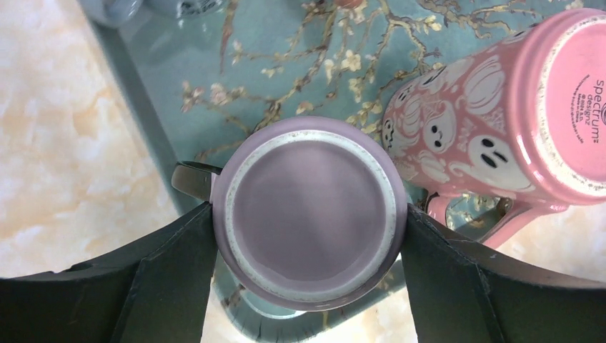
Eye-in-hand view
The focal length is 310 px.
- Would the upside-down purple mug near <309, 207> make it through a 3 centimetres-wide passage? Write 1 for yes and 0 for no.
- 0
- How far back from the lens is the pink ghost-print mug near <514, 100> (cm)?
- About 12.4 centimetres
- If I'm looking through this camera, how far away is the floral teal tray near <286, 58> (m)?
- About 0.217 metres
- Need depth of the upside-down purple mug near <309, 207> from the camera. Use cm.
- About 13.0 centimetres
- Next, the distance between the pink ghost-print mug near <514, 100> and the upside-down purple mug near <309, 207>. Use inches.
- About 3.7 inches
